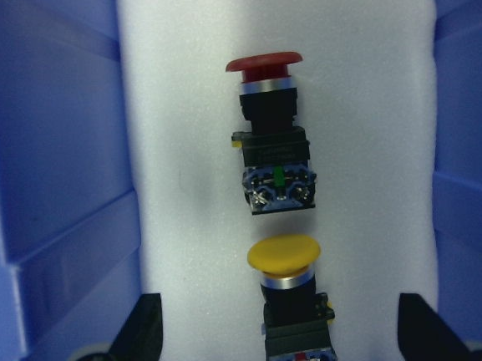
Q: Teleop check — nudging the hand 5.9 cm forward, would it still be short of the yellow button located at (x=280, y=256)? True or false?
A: False.
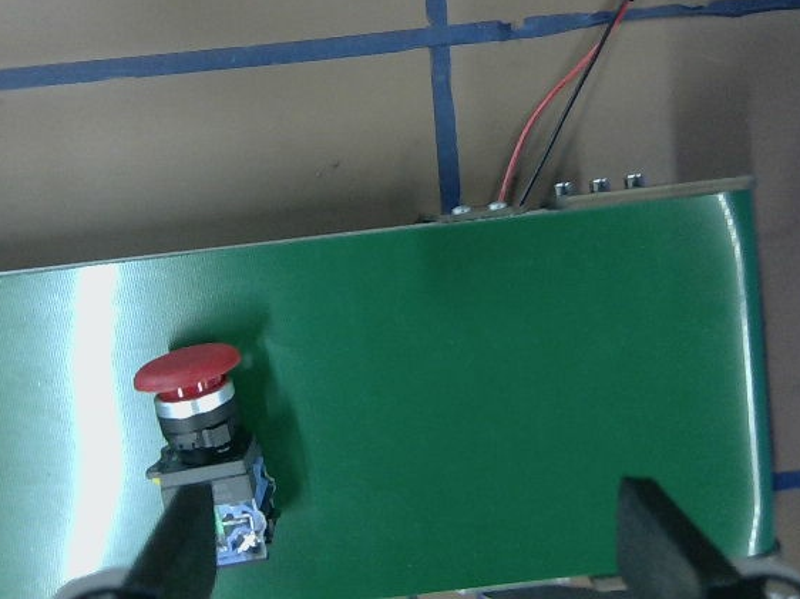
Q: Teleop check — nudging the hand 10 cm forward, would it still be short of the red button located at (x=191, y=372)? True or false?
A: False.
